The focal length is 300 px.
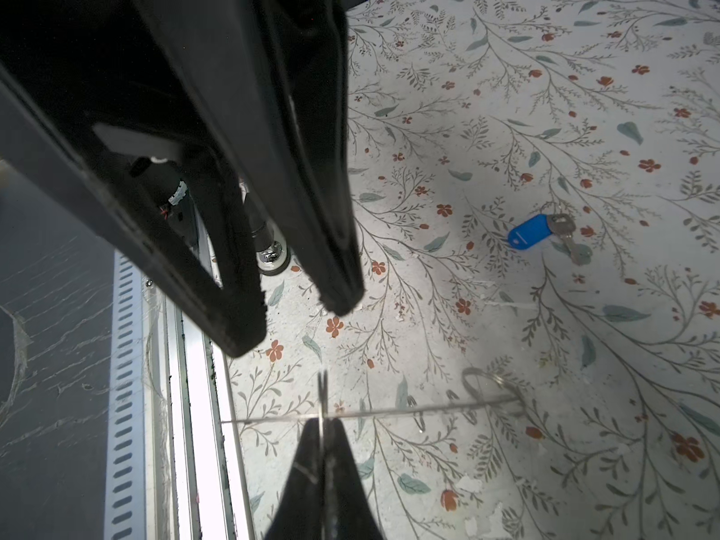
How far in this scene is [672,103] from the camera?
1.213 feet

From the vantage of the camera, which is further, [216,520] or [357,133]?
[357,133]

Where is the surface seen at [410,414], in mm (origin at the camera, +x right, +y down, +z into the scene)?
(40, 113, 263)

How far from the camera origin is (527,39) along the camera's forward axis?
449mm

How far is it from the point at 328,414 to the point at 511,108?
0.397 metres

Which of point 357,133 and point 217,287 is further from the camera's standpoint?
point 357,133

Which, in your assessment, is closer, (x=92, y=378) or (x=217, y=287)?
(x=217, y=287)

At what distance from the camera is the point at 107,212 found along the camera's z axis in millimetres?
58

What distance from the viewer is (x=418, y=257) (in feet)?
1.063

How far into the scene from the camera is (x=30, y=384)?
30.3 cm

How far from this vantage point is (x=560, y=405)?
0.258 metres

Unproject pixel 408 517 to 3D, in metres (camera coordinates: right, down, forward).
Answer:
(0.034, 0.171, 0.234)

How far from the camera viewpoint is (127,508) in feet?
0.818

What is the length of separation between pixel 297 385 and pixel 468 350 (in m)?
0.157

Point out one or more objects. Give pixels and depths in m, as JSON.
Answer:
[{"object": "blue tag", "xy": [528, 231], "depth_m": 0.321}]

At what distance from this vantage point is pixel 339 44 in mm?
77

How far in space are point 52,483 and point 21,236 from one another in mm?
363

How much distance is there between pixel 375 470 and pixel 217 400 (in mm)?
160
